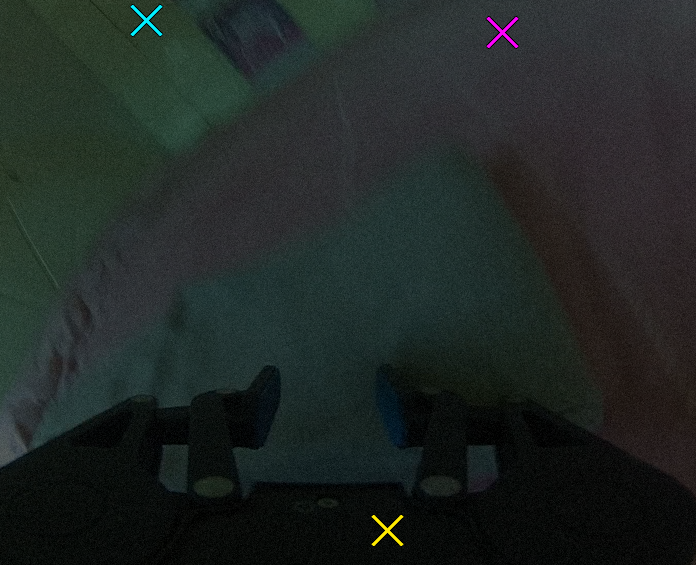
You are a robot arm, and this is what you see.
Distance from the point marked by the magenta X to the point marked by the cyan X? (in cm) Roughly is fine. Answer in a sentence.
Going straight from the point marked by the cyan X to the point marked by the magenta X covers 181 centimetres.
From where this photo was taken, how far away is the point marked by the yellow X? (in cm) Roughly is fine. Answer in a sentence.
The depth of the point marked by the yellow X is 5 centimetres.
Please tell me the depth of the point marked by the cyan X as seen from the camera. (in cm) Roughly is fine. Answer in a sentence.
Judging by eye, the point marked by the cyan X is 138 centimetres from the camera.
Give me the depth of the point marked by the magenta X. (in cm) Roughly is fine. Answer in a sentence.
The depth at the point marked by the magenta X is 40 centimetres.
